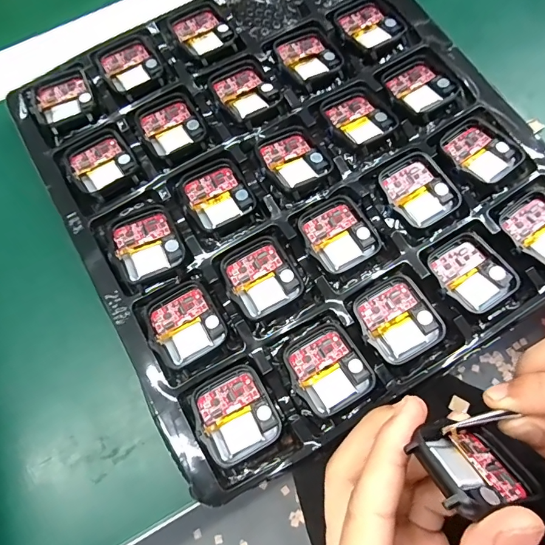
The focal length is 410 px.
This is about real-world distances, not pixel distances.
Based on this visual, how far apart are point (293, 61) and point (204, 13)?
0.07m

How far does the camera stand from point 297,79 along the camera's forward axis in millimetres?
259

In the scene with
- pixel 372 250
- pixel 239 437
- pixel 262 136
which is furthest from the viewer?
pixel 262 136

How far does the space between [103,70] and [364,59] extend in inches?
6.77

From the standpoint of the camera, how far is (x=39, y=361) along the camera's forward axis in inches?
9.53

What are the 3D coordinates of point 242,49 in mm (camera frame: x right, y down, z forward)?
(-19, -147, 271)

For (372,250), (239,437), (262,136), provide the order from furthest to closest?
(262,136) > (372,250) > (239,437)

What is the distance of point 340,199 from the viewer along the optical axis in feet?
0.77

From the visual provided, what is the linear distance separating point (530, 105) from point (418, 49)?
89 millimetres

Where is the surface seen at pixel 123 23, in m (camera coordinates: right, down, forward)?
(-0.146, -0.243, 0.406)

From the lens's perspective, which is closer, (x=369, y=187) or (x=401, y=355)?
(x=401, y=355)

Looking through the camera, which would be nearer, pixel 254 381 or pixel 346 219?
pixel 254 381

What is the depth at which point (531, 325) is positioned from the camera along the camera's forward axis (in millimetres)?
955

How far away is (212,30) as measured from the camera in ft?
0.91

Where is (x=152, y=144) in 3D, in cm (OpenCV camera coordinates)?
(-7.4, -7.8, 25.3)

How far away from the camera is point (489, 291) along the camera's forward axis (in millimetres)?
217

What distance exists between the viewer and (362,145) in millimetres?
240

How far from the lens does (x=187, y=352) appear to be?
0.709ft

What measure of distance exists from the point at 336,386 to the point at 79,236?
0.17 metres

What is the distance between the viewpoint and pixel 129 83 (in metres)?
0.27

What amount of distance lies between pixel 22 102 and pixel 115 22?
0.20 m

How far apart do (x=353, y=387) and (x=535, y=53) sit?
273 mm
